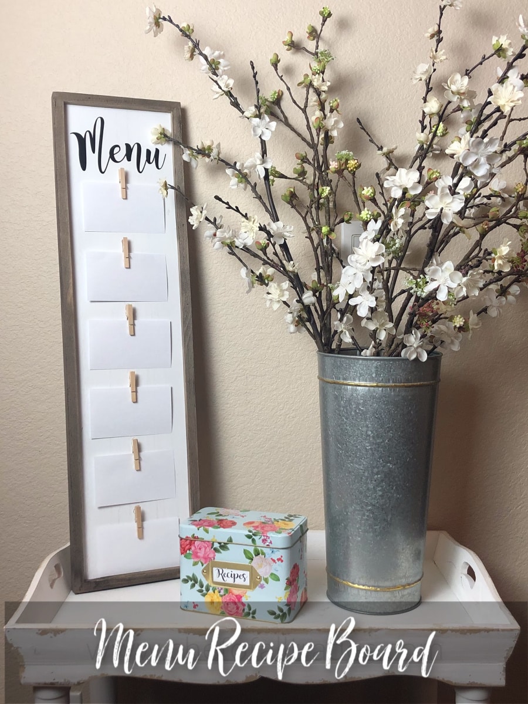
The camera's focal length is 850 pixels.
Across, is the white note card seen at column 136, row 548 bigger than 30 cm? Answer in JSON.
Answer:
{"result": false}
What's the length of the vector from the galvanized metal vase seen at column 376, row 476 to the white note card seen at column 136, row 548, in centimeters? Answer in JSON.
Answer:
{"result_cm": 41.0}
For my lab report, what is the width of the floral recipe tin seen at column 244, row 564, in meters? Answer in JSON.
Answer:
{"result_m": 0.177}
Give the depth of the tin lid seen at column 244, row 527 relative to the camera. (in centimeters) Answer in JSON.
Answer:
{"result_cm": 120.5}
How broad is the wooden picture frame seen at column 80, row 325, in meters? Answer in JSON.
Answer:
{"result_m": 0.200}
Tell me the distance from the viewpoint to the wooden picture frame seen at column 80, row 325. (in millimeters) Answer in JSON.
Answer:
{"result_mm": 1338}
